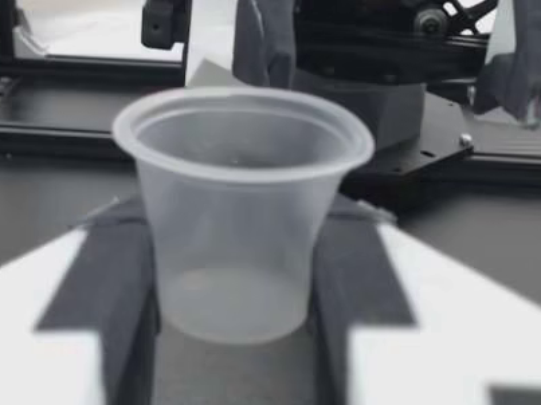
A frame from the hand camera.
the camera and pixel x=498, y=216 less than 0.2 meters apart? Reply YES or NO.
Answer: NO
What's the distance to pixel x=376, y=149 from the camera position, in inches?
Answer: 24.6
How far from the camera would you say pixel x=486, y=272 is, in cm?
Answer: 53.1
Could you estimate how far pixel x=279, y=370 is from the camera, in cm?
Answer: 43.2
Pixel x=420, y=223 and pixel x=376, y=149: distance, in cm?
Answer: 7.0
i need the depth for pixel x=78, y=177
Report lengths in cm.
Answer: 63.1
